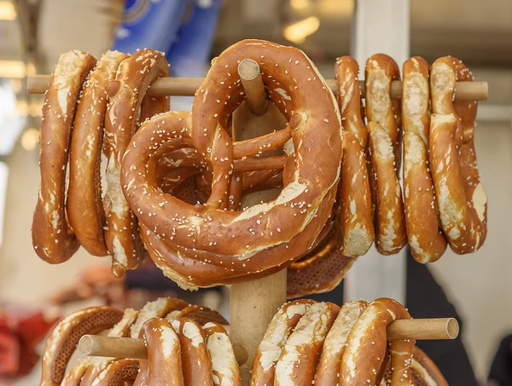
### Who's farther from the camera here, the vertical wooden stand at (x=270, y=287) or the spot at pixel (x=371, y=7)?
spot at pixel (x=371, y=7)

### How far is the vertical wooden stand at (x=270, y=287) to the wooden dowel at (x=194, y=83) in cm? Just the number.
16.9

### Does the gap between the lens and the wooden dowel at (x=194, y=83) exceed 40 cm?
Yes.

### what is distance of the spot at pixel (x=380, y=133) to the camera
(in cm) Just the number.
73.7

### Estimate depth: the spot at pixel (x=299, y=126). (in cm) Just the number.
67.7

